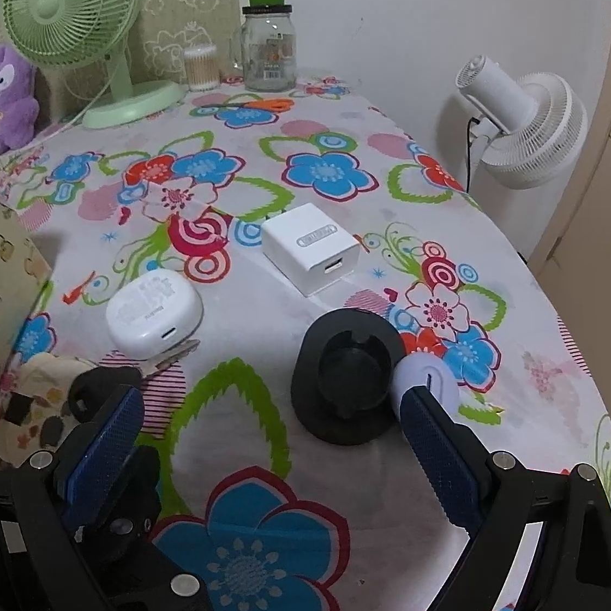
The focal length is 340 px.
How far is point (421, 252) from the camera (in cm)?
20.7
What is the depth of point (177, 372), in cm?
16.1
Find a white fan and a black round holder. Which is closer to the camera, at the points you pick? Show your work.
White fan: at (529, 135), depth ≈ 42.5 cm
Black round holder: at (351, 352), depth ≈ 15.5 cm
Comparison: 15.5 < 42.5
Answer: black round holder
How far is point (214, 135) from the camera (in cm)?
33.6
